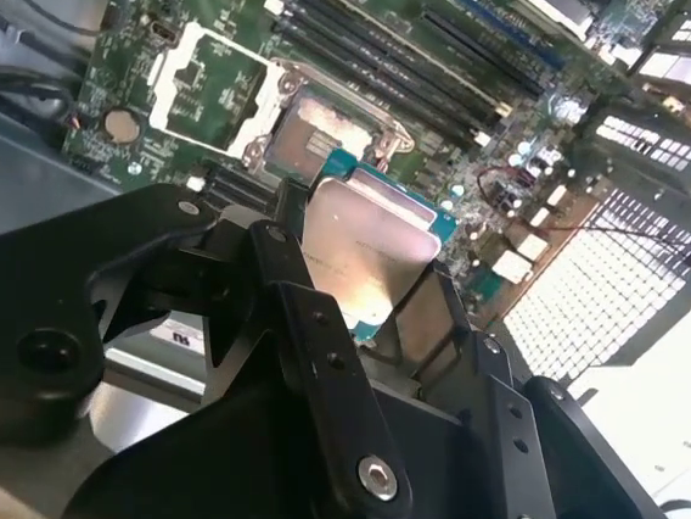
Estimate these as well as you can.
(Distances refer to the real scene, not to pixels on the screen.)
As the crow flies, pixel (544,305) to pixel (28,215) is 348 mm.
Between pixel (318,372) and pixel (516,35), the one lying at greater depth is pixel (516,35).
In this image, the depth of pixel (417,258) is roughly 146 mm.
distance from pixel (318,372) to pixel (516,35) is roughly 278 mm
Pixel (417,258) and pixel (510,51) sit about 203 mm from each other.
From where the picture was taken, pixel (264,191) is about 320 mm away.
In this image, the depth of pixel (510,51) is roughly 286 mm.
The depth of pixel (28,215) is 326 mm.
